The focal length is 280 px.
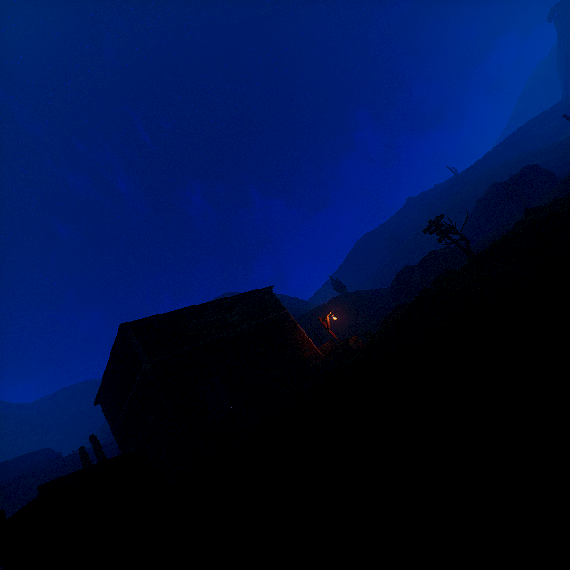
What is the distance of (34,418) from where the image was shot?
79625 millimetres

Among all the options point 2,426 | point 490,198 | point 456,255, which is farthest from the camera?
point 2,426

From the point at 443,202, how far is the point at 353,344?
75.3 m

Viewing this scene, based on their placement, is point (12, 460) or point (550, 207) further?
point (12, 460)

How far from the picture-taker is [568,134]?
67.1 meters

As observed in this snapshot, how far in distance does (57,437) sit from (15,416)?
57.6 ft

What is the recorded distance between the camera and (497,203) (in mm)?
37844

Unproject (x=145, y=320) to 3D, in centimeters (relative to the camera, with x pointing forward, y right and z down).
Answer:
(1365, -667, 168)

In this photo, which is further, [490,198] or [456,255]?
[490,198]

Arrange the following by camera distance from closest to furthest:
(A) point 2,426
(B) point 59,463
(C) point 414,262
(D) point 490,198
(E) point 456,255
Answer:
1. (E) point 456,255
2. (B) point 59,463
3. (D) point 490,198
4. (C) point 414,262
5. (A) point 2,426

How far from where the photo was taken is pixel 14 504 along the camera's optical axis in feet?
92.9

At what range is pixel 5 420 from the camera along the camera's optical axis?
2916 inches

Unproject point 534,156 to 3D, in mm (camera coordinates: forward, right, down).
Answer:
(54719, 47964, -24709)

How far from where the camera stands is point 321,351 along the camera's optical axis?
19.2 metres

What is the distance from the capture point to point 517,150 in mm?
77125

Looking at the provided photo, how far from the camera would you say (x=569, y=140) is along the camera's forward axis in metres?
53.3

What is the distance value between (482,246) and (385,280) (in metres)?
42.6

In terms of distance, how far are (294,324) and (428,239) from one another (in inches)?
2093

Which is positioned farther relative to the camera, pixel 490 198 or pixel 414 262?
pixel 414 262

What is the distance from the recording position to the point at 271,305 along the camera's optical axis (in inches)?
771

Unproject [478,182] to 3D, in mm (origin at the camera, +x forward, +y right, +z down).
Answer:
(59250, 40271, -21386)

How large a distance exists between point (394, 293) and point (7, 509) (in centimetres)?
4589

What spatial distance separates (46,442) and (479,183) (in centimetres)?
11380
